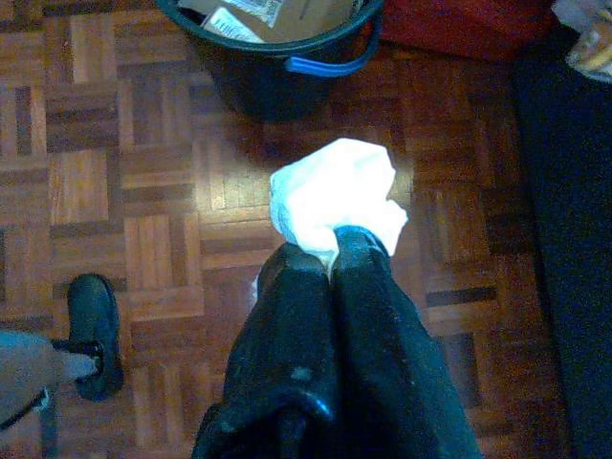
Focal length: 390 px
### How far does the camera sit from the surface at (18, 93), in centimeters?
Somewhere near 66.0 centimeters.

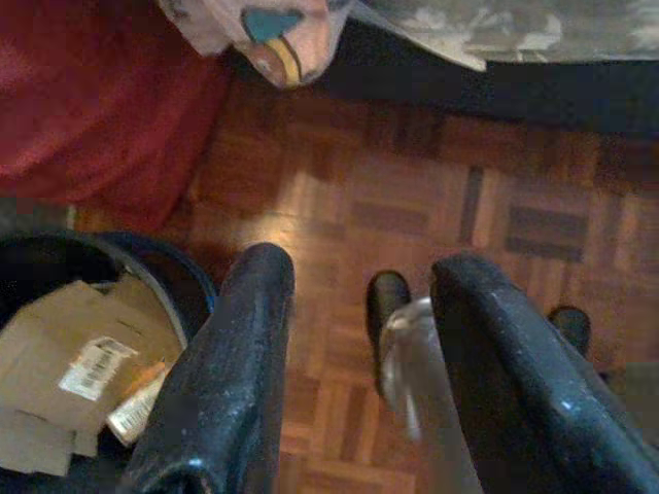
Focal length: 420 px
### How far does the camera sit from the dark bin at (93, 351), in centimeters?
Somewhere near 45.4 centimeters.

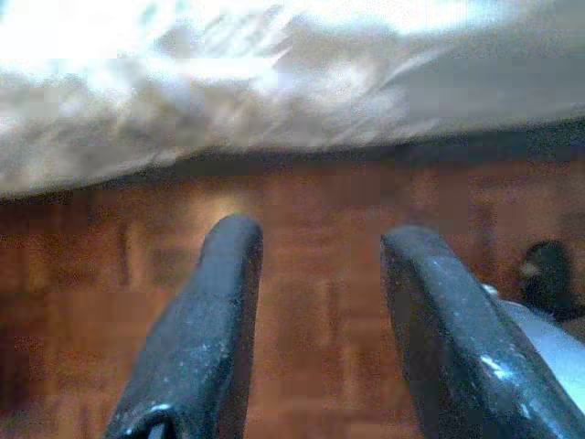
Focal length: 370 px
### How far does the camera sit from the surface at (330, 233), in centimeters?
Somewhere near 67.9 centimeters.

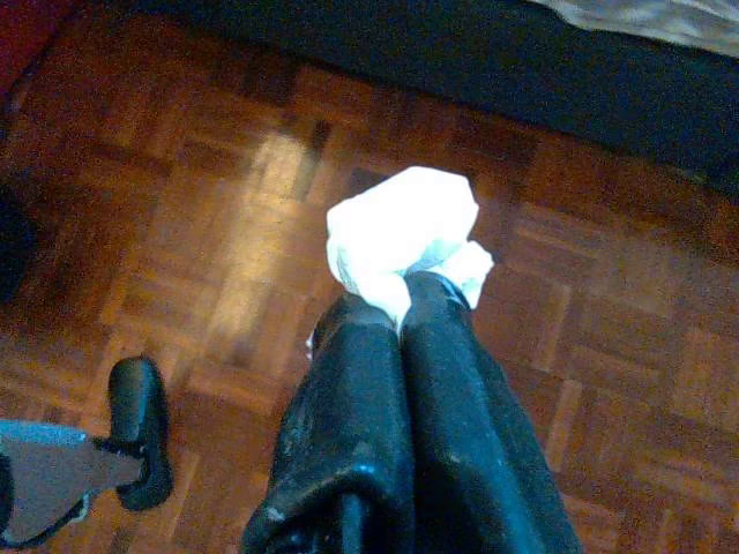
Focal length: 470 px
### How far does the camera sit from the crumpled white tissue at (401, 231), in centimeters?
Somewhere near 8.8 centimeters.

